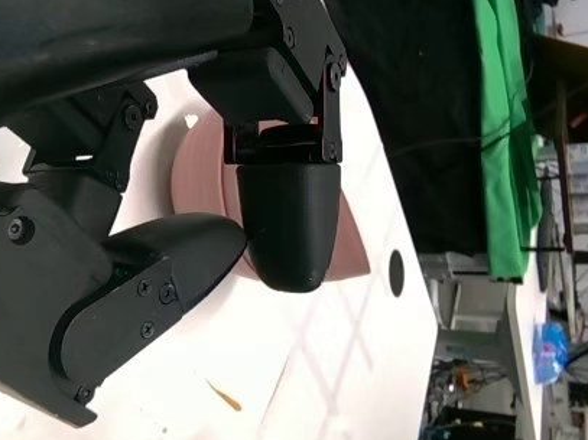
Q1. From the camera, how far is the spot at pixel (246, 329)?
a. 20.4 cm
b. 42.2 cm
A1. b.

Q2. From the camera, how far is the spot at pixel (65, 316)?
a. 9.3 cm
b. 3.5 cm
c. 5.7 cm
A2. a.

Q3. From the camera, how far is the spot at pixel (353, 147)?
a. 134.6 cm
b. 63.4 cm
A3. b.

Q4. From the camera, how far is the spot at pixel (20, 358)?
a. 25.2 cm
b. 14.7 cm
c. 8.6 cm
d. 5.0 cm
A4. c.

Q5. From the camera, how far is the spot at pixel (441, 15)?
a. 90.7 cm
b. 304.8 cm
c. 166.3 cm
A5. a.

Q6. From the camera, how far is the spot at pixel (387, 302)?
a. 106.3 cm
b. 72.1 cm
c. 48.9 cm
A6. b.

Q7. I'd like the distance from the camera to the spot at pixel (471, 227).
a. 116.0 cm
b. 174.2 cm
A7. a.

